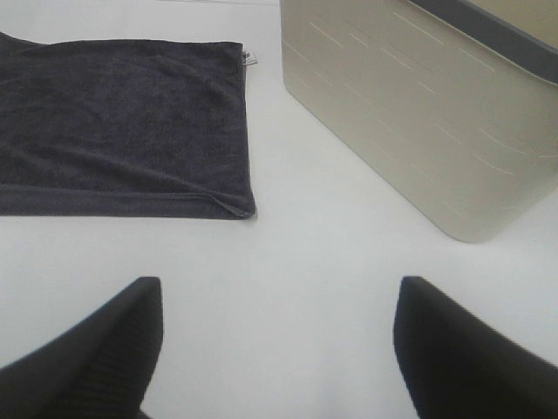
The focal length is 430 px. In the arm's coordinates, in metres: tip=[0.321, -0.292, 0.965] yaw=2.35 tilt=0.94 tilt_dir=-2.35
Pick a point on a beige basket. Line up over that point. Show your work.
Beige basket: pixel (450, 118)
Going straight down, the gripper lands at: (277, 416)
Offset right in the picture ~ 0.134 m
Offset up in the picture ~ 0.192 m
Picture right, in the arm's axes = (cos(yaw), sin(yaw)) = (cos(2.35), sin(2.35)) = (-0.703, 0.711)
Picture up, in the arm's axes = (-sin(yaw), cos(yaw)) = (-0.711, -0.703)
Move = offset right * picture right + offset up * picture up = 0.134 * (-0.703, 0.711) + 0.192 * (-0.711, -0.703) = (-0.231, -0.040) m
Target = tip + move = (0.321, -0.292) + (-0.231, -0.040) = (0.090, -0.332) m
Distance to move = sqrt((-0.231)**2 + (-0.040)**2) = 0.234 m
Lined up before the move (within 0.02 m)? 0.234 >= 0.02, so no
